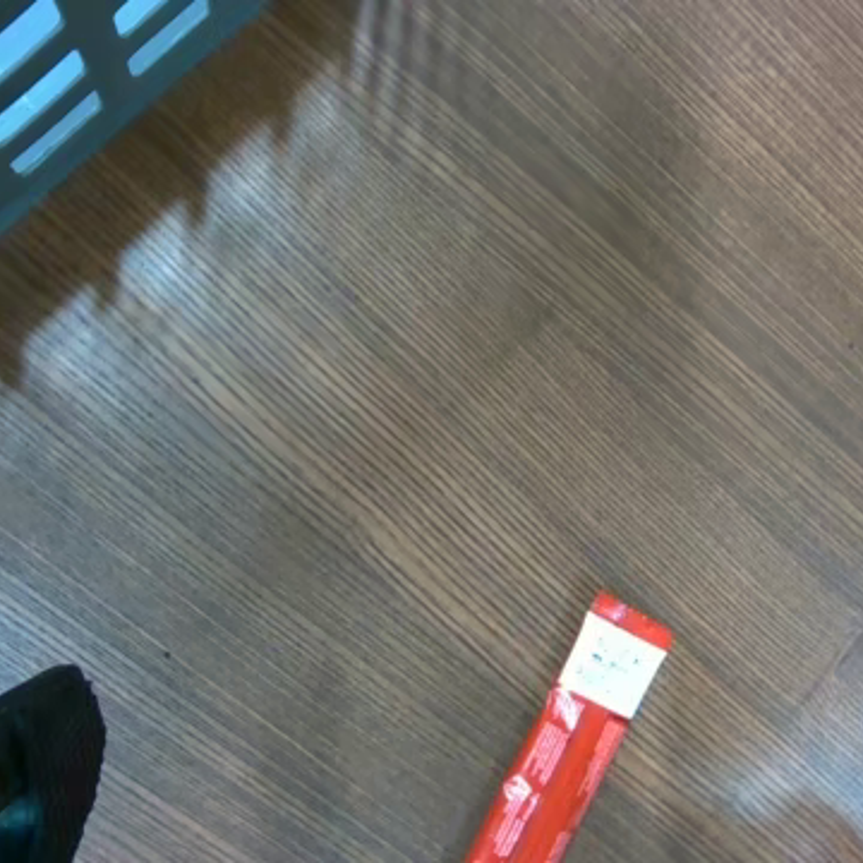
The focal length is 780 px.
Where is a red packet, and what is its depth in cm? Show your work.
Pixel: (619, 650)
Edge pixels: (536, 727), (607, 762)
Apparent size = sqrt((607 - 536)^2 + (762 - 727)^2) = 79 px
Actual size ≈ 2.7 cm
Depth = focal length * actual size / apparent size = 780 * 2.7 / 79 = 26.7 cm
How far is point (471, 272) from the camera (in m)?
0.257
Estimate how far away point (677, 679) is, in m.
0.267
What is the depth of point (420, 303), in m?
0.253
